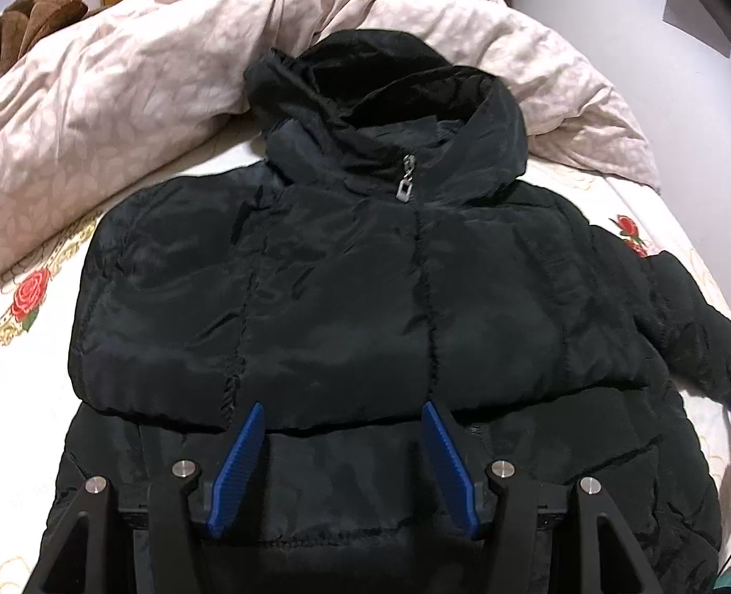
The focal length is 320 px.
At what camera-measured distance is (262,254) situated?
0.170 meters

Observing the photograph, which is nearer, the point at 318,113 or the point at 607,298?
the point at 607,298

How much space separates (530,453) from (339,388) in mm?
112

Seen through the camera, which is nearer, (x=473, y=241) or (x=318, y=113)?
(x=473, y=241)

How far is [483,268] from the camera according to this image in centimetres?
18.6

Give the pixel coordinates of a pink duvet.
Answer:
(102,105)

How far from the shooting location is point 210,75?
0.835ft

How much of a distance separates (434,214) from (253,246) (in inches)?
4.75

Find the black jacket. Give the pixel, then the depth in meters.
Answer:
(346, 287), 0.163 meters

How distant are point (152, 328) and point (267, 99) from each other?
0.826 ft

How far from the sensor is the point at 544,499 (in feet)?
0.207

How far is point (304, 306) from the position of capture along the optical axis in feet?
0.507

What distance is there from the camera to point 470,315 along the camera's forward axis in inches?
6.41

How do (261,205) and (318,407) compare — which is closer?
(318,407)

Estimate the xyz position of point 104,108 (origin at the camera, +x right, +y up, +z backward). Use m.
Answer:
(-0.240, 0.189, -0.187)

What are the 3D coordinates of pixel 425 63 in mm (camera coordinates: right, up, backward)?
(74, 271, -293)

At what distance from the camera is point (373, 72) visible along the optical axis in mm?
305

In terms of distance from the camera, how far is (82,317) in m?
0.129

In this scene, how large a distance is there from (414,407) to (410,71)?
0.351 meters
